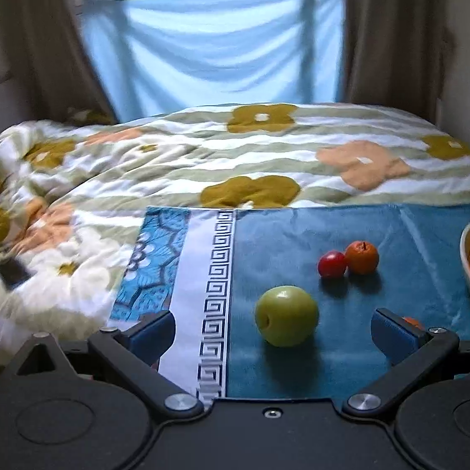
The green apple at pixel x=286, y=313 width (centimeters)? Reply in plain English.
The green apple at pixel x=286, y=313 is approximately 5 centimeters in width.
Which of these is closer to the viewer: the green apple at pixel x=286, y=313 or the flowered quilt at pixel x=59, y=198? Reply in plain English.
Comparing how far the green apple at pixel x=286, y=313 and the flowered quilt at pixel x=59, y=198 are from the camera, the nearer is the green apple.
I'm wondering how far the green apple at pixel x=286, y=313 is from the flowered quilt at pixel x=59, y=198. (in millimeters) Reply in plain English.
The real-world distance between the flowered quilt at pixel x=59, y=198 and the green apple at pixel x=286, y=313 is approximately 920 millimeters.
